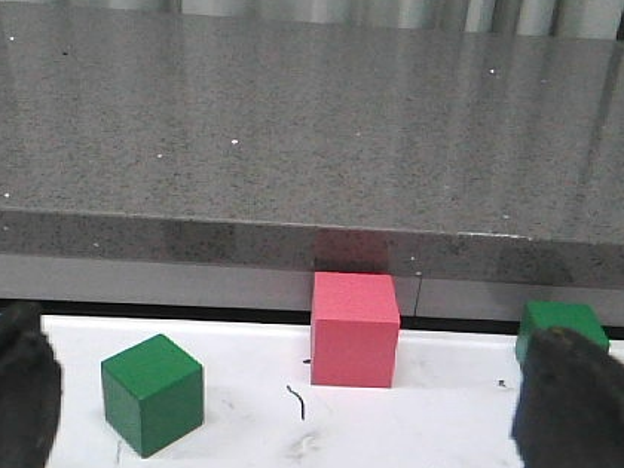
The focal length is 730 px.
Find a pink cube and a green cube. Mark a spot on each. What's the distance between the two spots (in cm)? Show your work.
Pink cube: at (354, 326), depth ≈ 50.6 cm
Green cube: at (152, 382), depth ≈ 45.5 cm
Gap across the image ≈ 13.2 cm
Depth gap = 50.6 − 45.5 = 5.1 cm
Distance = √(gap across the image² + depth gap²) = √(13.2² + 5.1²) = 14.2 cm
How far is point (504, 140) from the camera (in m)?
0.726
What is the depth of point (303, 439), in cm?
48.5
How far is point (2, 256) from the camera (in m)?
0.568
